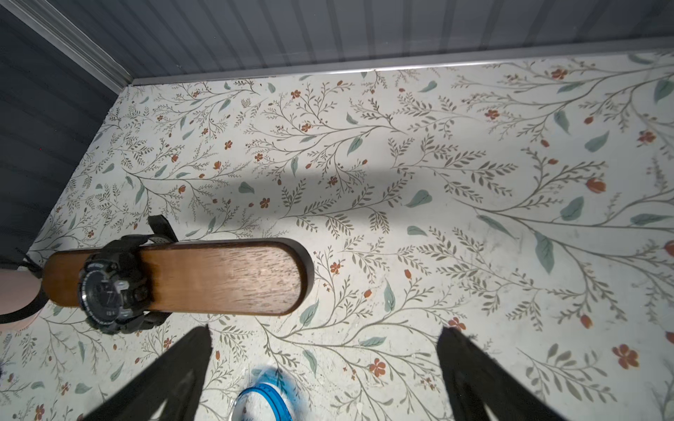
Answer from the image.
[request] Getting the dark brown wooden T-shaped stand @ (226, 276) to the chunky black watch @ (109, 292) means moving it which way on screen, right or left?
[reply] Left.
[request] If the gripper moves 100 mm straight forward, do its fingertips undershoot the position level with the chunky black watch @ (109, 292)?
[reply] No.
